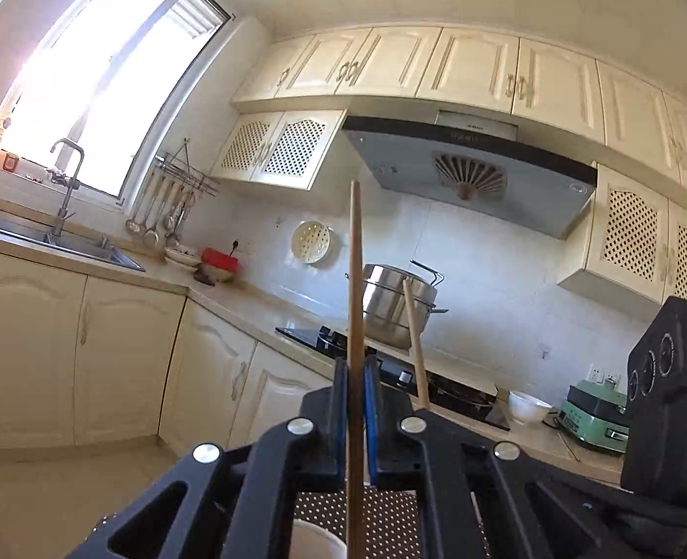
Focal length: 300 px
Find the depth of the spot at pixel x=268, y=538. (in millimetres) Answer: 40
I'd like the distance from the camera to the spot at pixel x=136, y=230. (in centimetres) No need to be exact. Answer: 126
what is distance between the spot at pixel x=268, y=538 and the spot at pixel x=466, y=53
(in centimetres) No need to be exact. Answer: 146
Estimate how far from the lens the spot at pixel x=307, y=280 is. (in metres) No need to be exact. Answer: 1.55
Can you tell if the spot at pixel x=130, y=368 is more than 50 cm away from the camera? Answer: yep
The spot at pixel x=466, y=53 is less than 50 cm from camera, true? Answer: nope
